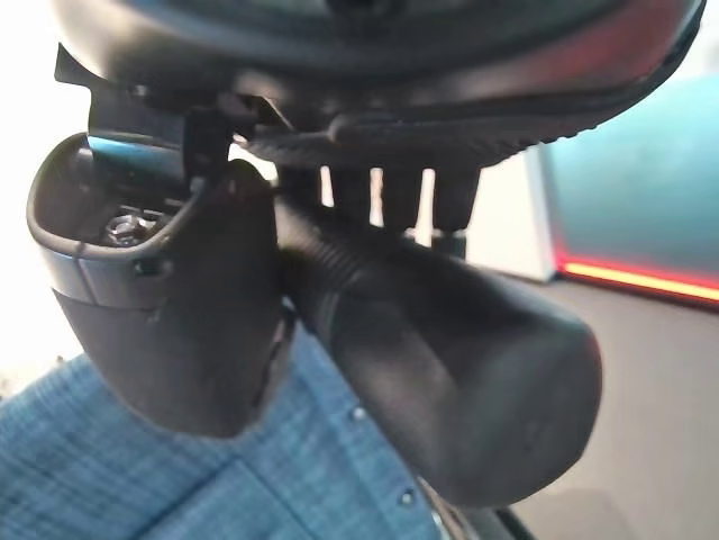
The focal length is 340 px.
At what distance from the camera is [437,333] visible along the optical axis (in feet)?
0.209

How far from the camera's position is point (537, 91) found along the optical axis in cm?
5.0

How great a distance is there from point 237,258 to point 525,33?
61 mm

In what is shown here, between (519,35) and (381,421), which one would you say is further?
(381,421)

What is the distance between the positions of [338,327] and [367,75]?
5.0cm

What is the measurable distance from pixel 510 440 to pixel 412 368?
0.80 inches

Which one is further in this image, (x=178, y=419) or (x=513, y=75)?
(x=178, y=419)

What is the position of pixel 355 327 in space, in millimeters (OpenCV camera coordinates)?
(-1, 10, 74)

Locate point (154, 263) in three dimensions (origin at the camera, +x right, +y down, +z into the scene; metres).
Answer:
(-0.035, -0.003, 0.059)

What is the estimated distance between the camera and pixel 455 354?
0.060m

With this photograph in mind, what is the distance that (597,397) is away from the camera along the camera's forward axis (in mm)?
63

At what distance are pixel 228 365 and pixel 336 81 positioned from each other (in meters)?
0.063

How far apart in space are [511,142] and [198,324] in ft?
0.230

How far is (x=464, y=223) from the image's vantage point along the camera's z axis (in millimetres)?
120

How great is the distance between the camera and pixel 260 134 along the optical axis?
66 millimetres

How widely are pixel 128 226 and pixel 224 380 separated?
0.128ft

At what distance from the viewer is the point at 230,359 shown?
0.079 meters

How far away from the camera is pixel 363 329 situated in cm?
7.3

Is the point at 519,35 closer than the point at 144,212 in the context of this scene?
Yes

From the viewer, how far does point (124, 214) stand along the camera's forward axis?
0.062 metres

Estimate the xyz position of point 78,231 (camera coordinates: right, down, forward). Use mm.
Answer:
(-51, -9, 62)
